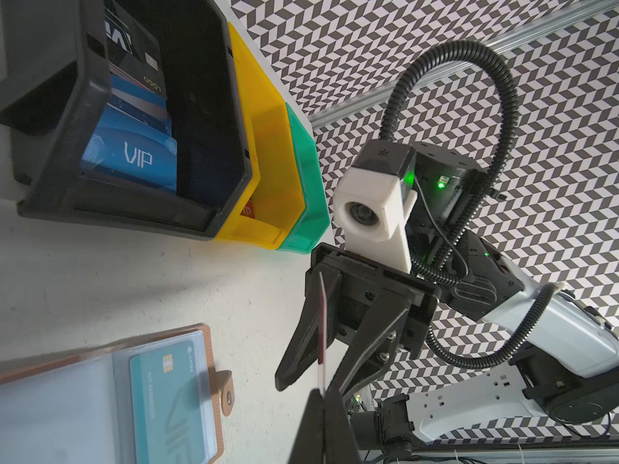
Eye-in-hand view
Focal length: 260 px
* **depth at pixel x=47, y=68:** 0.118 m
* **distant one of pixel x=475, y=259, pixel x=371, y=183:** Pixel x=475, y=259
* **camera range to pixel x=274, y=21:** 0.545 m
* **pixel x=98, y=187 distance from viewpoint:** 0.137 m
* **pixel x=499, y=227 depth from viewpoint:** 0.749 m
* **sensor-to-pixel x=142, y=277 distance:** 0.194 m
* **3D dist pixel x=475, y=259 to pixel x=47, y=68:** 0.322 m
